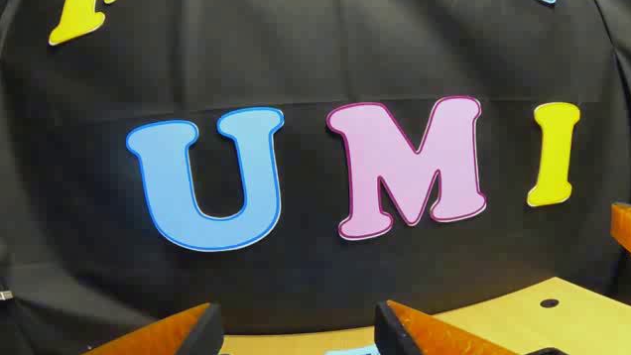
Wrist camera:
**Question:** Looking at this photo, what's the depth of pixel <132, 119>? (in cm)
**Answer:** Around 59.8 cm

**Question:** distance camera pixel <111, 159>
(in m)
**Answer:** Around 0.601 m

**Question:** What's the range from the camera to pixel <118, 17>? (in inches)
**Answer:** Around 21.7 in

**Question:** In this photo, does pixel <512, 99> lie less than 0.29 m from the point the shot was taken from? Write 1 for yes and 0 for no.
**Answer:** 0

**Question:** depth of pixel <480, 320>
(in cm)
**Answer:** Around 64.0 cm

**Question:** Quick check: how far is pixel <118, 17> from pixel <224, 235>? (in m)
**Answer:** Around 0.636 m

